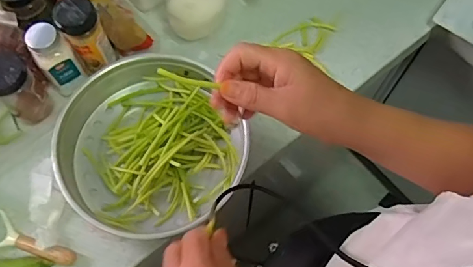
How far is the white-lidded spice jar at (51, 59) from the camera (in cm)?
63.2
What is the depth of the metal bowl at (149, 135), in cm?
61.2
